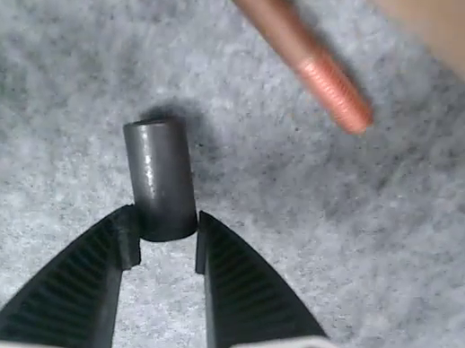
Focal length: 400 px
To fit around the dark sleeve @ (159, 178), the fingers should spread 0.7 inches.
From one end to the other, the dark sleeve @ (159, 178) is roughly 1.3 inches.
